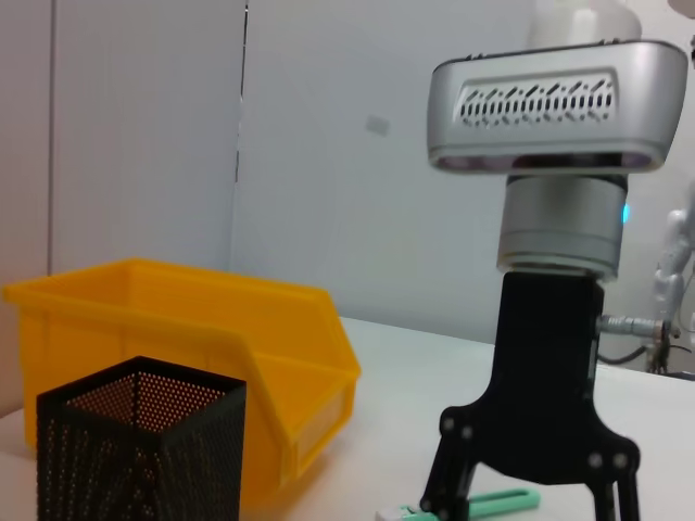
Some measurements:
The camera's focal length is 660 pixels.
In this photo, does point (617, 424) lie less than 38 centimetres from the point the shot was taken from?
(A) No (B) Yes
(A)

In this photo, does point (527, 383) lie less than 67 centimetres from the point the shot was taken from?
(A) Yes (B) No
(A)

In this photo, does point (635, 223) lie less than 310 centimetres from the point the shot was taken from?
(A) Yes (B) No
(A)

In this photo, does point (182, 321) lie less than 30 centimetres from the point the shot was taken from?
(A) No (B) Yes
(A)

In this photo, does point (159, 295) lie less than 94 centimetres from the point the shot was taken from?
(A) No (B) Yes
(B)

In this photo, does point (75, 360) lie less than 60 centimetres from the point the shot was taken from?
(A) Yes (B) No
(A)

